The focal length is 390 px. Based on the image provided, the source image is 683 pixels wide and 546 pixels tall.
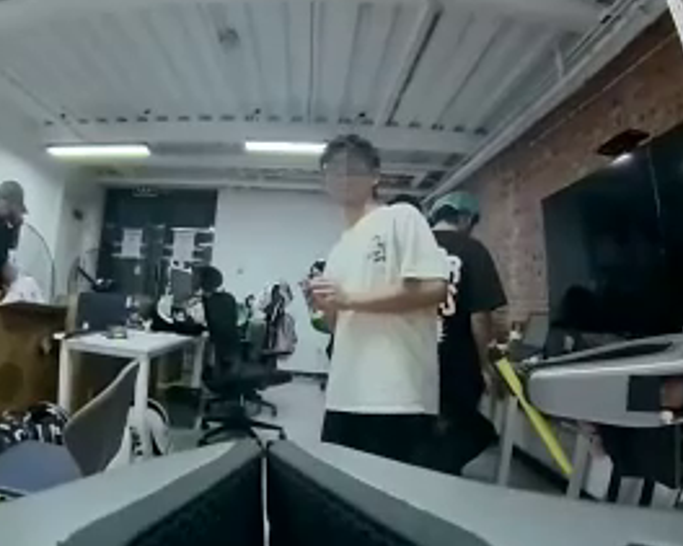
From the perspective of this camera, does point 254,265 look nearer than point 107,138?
No

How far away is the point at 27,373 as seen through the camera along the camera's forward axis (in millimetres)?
1846

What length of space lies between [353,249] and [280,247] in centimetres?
336.7

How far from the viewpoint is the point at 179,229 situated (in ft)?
14.34

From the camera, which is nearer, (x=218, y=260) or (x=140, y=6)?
(x=140, y=6)

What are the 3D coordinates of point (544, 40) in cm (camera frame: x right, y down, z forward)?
(145.2, -156.1, 237.1)

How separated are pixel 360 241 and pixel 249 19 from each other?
2.00 meters

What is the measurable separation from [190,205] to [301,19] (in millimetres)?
2806

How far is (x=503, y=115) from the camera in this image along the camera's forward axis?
3534 mm

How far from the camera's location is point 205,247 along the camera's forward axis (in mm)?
4395

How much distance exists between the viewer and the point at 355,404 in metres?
1.08

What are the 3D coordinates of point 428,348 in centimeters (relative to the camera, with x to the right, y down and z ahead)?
(24.4, 21.0, 109.8)

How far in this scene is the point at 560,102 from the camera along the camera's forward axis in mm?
2461

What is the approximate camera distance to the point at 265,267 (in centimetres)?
443.1

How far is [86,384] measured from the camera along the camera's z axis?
1.98 m

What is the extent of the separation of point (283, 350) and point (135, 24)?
2.79 metres

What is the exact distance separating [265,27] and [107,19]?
1099 millimetres

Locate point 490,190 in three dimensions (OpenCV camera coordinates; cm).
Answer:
(144.5, -78.1, 370.1)

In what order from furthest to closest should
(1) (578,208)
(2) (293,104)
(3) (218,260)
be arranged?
(3) (218,260) > (2) (293,104) > (1) (578,208)

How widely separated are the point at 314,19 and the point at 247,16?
442mm

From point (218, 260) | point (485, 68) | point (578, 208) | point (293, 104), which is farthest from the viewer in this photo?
point (218, 260)

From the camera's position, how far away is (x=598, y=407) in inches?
7.85

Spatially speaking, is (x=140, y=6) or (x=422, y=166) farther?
(x=422, y=166)
